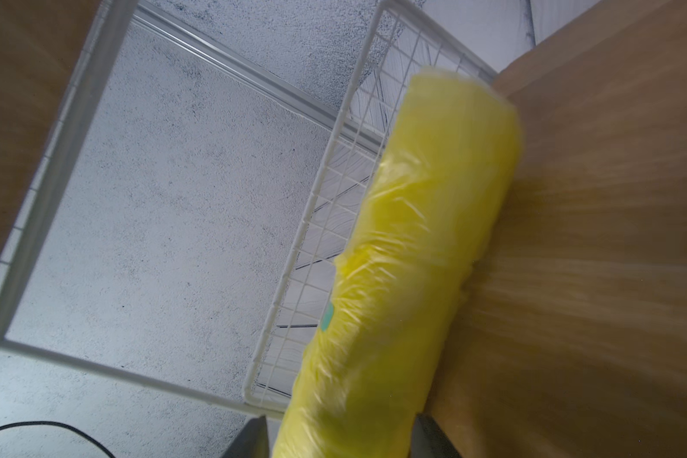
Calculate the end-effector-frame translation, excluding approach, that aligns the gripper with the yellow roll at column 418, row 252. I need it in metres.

You'd go 0.025 metres to the right and 0.045 metres up.

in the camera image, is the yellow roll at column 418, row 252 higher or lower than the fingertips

The yellow roll at column 418, row 252 is higher in the camera image.

